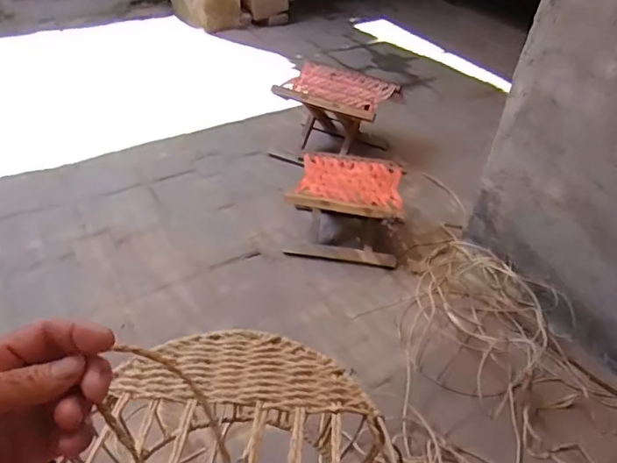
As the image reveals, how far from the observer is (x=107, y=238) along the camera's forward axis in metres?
1.38

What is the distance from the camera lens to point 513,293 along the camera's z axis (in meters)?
1.30

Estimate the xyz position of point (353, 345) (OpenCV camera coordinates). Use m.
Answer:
(0.098, 0.248, 1.167)

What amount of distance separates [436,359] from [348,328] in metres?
0.20

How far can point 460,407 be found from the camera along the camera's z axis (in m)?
1.09

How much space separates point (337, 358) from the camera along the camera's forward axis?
1133 mm

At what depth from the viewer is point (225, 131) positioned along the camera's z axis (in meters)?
1.79

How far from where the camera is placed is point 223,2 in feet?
8.21

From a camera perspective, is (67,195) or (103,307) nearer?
(103,307)

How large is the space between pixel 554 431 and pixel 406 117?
3.882 ft

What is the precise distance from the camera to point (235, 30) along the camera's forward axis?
2592 mm

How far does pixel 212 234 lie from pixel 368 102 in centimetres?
60.8

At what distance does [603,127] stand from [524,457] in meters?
0.64

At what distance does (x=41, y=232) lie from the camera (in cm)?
136.1

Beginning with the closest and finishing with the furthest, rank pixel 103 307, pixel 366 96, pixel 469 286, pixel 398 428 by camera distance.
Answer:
pixel 398 428, pixel 103 307, pixel 469 286, pixel 366 96

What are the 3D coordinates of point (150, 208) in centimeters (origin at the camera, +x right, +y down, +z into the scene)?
(-42.8, -6.3, 145.9)

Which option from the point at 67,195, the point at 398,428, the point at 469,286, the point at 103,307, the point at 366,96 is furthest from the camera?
the point at 366,96

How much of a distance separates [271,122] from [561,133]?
98.9cm

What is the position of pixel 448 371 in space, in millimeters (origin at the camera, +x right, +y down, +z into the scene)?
(296, 296, 1141)

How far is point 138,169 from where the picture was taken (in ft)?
5.14

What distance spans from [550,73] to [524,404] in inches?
26.10

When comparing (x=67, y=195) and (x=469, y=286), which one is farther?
(x=67, y=195)

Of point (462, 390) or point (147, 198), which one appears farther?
point (147, 198)
